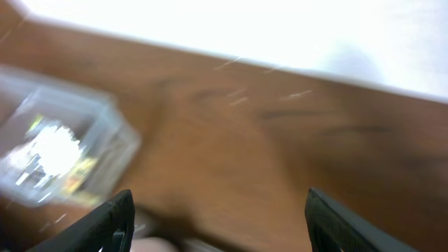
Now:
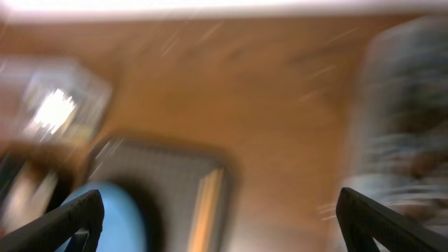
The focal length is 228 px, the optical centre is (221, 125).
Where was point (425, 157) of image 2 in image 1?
out of view
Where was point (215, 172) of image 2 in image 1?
out of view
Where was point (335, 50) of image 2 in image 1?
out of view
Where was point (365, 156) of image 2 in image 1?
out of view
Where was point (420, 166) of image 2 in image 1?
out of view
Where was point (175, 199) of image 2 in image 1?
out of view
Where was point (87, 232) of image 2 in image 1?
on the gripper
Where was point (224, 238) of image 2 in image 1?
out of view
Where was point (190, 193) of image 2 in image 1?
out of view
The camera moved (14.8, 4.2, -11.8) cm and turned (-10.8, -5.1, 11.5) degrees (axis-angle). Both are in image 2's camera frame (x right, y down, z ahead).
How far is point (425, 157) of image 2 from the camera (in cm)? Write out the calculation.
Match in image 1: out of view, so can't triangulate
Depth ≈ 27.0 cm
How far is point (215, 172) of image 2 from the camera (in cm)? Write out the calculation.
Match in image 1: out of view, so can't triangulate
Depth ≈ 36.2 cm
